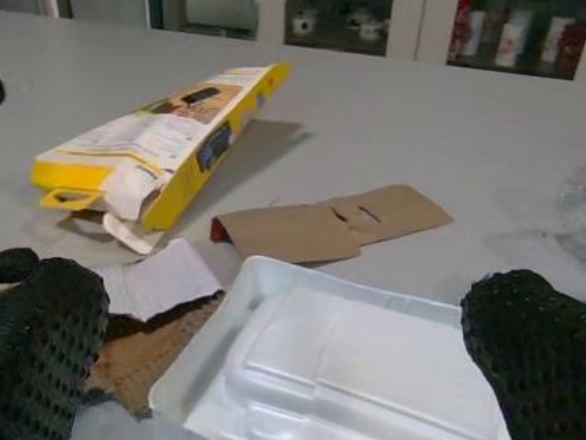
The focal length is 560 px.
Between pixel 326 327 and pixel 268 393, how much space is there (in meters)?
0.041

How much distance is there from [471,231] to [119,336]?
8.80 inches

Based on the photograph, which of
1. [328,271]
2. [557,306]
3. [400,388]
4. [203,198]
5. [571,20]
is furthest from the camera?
[571,20]

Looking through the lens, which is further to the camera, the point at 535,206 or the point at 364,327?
the point at 535,206

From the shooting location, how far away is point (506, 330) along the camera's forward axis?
0.088m

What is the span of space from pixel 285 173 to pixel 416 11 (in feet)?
2.684

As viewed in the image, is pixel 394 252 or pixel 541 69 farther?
pixel 541 69

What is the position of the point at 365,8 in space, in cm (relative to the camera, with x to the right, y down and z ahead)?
(14.8, -43.3, 118.2)

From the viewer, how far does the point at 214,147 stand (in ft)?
1.224

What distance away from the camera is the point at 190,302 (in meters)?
0.253

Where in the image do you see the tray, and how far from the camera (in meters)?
(364, 400), 0.195 meters

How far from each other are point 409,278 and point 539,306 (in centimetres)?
23.2

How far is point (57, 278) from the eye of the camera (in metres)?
0.081

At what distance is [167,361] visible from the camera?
231 millimetres

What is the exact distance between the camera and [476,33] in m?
1.131

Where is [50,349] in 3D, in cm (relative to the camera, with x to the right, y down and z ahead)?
(-3.3, 1.7, 7.3)

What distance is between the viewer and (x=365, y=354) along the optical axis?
0.215 meters

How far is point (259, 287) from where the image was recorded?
258 mm
